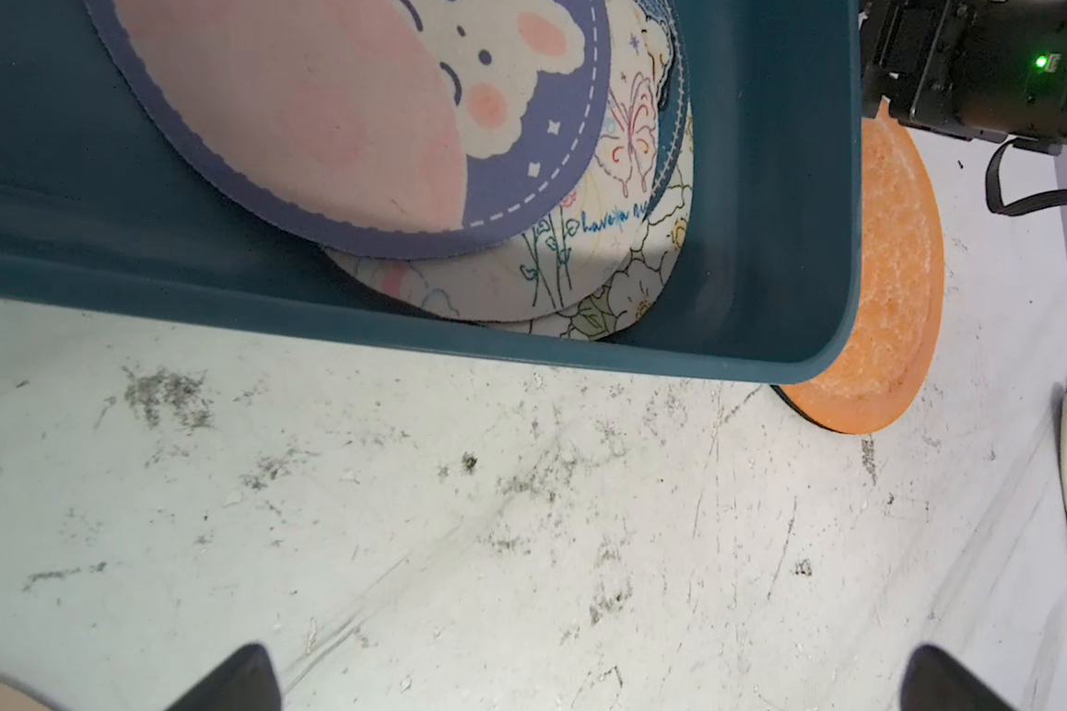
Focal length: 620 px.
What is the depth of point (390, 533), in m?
0.22
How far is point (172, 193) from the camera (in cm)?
18.9
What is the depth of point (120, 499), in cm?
17.7
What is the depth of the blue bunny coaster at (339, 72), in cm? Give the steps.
True span ≈ 16.9 cm
Opposite edges: (94, 21), (606, 21)
Span in the image = 606 - 94 = 512 px
Distance = focal length · true span / span in the image = 620 · 16.9 / 512 = 20.5 cm
